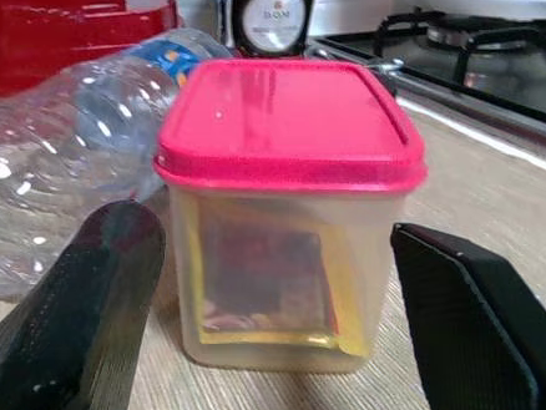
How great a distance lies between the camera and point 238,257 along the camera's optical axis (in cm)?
13.6

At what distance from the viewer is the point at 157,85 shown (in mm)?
218

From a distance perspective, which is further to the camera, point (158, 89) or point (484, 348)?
point (158, 89)

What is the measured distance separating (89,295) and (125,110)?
14.8 centimetres

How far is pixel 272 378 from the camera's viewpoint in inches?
5.80

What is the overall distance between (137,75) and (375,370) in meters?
0.152

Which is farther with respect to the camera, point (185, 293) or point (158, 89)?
point (158, 89)

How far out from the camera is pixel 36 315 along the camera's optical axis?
0.202ft

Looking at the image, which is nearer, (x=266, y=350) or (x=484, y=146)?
(x=266, y=350)

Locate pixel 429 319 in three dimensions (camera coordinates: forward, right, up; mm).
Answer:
(90, 27, -20)

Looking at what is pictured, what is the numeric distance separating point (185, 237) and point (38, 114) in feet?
0.278

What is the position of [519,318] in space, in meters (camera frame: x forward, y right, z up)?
(0.070, 0.032, -0.015)

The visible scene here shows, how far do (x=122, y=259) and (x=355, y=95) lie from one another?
0.380 feet

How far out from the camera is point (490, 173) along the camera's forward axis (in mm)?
272

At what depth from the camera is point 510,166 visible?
0.922 feet

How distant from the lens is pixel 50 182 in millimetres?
165

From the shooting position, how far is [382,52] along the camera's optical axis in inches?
18.27

